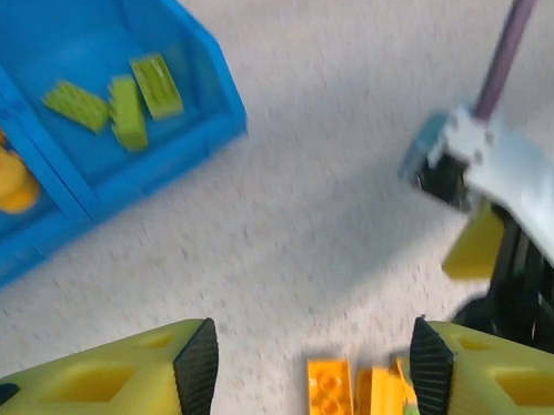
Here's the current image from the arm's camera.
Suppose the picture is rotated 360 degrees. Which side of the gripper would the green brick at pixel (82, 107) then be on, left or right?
left
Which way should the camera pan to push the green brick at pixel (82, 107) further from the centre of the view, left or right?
right
